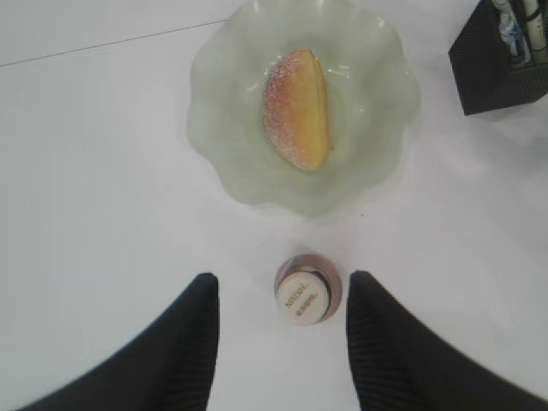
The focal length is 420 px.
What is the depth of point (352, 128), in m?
0.437
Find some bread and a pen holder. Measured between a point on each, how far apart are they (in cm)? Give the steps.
Bread: pixel (294, 98), depth ≈ 38.6 cm
Pen holder: pixel (490, 85), depth ≈ 36.3 cm
Difference across the image ≈ 16.6 cm
Depth difference = 38.6 - 36.3 = 2.3 cm
Distance = sqrt(difference across the image^2 + depth difference^2) = sqrt(16.6^2 + 2.3^2) = 16.8 cm
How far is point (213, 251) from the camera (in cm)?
44.0
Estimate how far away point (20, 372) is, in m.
0.447
